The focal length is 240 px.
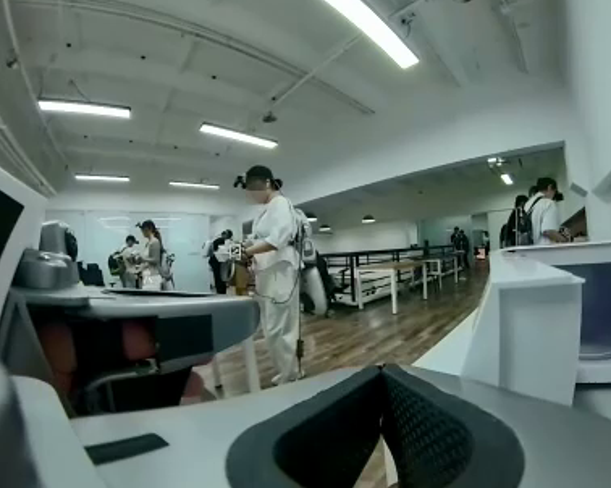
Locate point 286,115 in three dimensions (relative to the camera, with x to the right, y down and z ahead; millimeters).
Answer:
(-414, -2230, 4138)

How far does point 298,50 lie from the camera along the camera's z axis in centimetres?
251.6

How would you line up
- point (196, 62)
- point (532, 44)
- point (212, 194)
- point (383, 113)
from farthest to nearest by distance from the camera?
point (212, 194) > point (383, 113) > point (196, 62) > point (532, 44)

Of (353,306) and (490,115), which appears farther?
(353,306)

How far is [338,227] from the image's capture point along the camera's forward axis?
19.336 ft

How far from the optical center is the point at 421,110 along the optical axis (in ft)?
9.562

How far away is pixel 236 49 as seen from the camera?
7.958ft

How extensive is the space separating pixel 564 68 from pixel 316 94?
3279 mm

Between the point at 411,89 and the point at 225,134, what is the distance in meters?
2.714

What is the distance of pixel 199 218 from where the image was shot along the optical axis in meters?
6.293

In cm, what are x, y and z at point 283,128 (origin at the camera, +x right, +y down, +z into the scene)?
(-49.9, -220.7, 461.9)

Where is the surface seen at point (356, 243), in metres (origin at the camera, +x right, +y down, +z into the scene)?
(1.162, -0.019, 5.615)

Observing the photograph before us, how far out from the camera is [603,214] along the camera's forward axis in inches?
47.25

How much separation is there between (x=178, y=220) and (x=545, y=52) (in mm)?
7399

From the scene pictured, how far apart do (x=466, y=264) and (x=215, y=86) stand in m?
5.405

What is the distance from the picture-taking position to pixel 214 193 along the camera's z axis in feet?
21.307

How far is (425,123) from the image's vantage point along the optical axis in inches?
112.85

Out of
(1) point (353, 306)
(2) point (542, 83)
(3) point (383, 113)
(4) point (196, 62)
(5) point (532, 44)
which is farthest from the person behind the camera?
(1) point (353, 306)

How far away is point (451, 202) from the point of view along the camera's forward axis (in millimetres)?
4014

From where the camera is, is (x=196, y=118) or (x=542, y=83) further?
(x=196, y=118)

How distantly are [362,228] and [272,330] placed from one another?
415.3 centimetres

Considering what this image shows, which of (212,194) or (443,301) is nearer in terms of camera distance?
(443,301)

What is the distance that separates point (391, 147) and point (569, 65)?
2.512 metres
